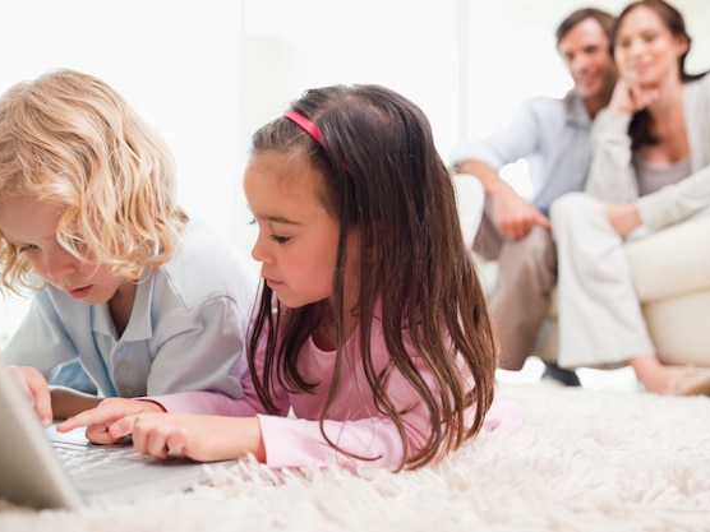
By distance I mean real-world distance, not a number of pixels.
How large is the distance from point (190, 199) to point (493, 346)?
5.45 feet

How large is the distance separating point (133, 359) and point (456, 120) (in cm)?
237

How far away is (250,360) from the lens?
85cm

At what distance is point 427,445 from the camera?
2.23ft

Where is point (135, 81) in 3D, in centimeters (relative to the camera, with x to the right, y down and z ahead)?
(-65, -55, 223)

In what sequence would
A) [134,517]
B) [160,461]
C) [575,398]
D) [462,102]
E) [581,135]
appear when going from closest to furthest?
1. [134,517]
2. [160,461]
3. [575,398]
4. [581,135]
5. [462,102]

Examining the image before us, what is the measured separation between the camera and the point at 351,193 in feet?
2.34

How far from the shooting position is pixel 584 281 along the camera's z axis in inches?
68.9

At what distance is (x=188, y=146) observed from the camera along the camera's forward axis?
2343 mm

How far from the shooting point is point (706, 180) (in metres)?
1.73

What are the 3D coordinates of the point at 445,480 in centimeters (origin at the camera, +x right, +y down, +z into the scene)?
(8, 18, 62)

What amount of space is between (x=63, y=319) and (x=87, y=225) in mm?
251

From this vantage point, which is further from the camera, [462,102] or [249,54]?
[462,102]

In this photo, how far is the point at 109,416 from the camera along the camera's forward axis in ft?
2.35

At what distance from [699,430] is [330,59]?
2.07m

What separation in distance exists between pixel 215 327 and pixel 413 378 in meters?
0.29

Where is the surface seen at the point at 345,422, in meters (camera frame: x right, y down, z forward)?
(-0.01, 0.15, 0.70)

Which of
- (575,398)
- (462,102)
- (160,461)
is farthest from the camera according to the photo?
(462,102)

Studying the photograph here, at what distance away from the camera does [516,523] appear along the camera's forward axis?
1.66 ft

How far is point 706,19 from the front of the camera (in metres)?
2.73

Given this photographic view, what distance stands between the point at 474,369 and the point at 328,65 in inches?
83.8

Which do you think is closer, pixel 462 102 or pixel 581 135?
pixel 581 135

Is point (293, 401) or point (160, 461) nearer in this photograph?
point (160, 461)
